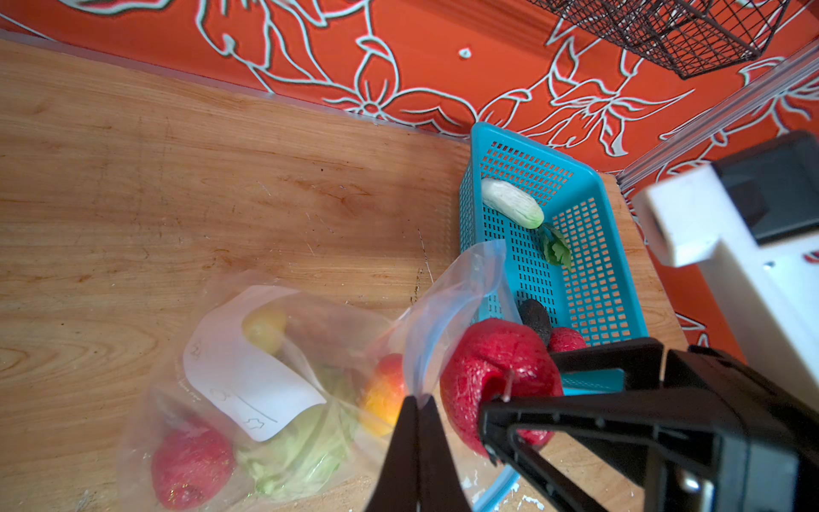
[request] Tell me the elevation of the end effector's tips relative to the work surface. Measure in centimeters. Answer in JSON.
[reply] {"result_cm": 26.1}
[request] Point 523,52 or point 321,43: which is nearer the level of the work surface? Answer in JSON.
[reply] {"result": "point 321,43"}
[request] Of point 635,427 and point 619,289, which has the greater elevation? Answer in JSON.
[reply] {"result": "point 635,427"}
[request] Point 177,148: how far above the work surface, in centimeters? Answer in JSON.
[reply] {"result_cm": 0.0}
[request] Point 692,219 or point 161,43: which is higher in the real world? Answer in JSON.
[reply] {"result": "point 692,219"}
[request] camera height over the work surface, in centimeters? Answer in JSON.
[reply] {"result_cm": 36.0}
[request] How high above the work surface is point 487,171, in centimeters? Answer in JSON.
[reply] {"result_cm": 3.9}
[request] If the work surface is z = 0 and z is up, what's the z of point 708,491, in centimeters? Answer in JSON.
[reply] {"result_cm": 29.5}
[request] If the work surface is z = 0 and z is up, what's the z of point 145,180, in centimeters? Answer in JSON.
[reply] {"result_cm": 0.0}
